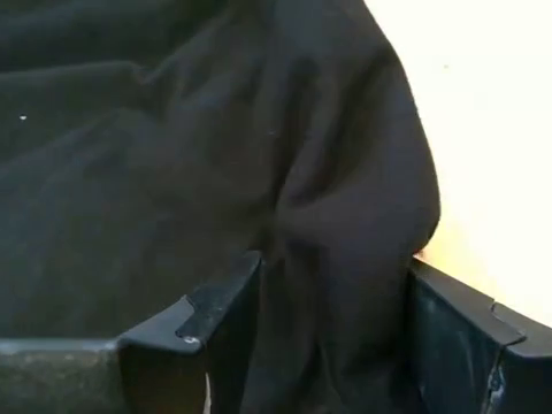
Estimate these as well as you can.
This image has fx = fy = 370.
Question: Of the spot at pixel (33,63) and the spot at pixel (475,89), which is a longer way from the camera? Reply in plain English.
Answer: Of the two, the spot at pixel (33,63) and the spot at pixel (475,89), the farther is the spot at pixel (33,63).

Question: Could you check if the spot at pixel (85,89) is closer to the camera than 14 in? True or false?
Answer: true

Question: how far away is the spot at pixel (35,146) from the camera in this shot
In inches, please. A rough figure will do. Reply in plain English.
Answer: The z-distance from the camera to the spot at pixel (35,146) is 6 in.

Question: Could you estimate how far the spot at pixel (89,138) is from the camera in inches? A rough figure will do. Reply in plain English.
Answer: As far as I can tell, the spot at pixel (89,138) is 6 in from the camera.

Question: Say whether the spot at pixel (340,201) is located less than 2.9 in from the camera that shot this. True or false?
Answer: false

